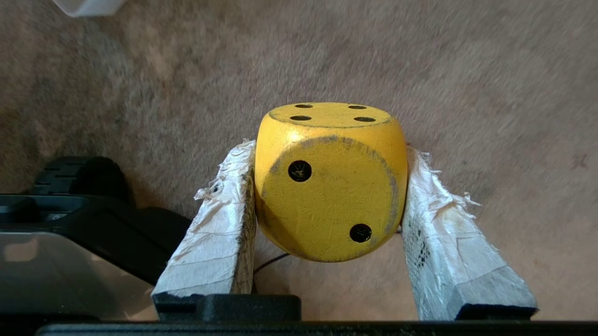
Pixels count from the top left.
Prompt: What's the distance from my viewpoint to point (x=514, y=197)? Reply in plain English.
Response: Point (x=514, y=197) is at a depth of 52.1 centimeters.

Prompt: Depth of point (x=557, y=114) from the viewer? Reply in plain English.
Response: The distance from the camera to point (x=557, y=114) is 47.2 centimeters.

Prompt: Point (x=332, y=289) — depth? Reply in plain English.
Response: From the viewpoint of this photo, point (x=332, y=289) is 59.7 centimeters away.

Prompt: Which is nearer in depth, point (x=205, y=20) or point (x=546, y=198)? Reply in plain English.
Response: Measured from the camera, the closer of point (x=205, y=20) and point (x=546, y=198) is point (x=205, y=20).

Prompt: How much distance lies between point (x=514, y=197) and point (x=332, y=289), point to point? Reply in plain English.
Response: The distance separating point (x=514, y=197) and point (x=332, y=289) is roughly 37.3 centimeters.

Prompt: What's the distance to point (x=327, y=95) from the camera position? Reply in plain English.
Response: Looking through the camera, point (x=327, y=95) is about 46.0 centimeters away.

Prompt: What distance is point (x=522, y=104) from the camera at? Reply in plain English.
Response: Along the camera's viewing axis, point (x=522, y=104) is 46.5 centimeters out.

